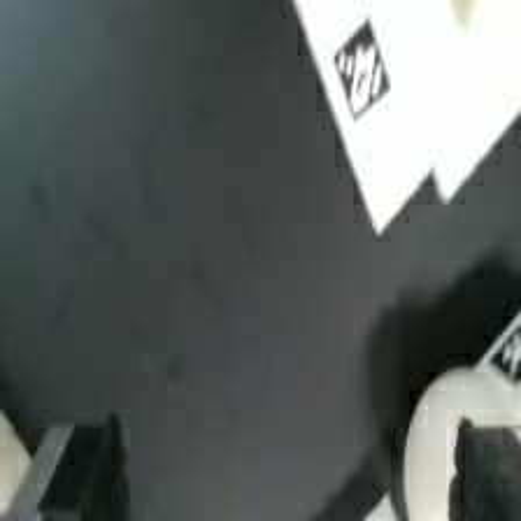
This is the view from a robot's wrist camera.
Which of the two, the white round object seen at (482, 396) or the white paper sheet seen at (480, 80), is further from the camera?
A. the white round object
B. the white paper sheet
A. the white round object
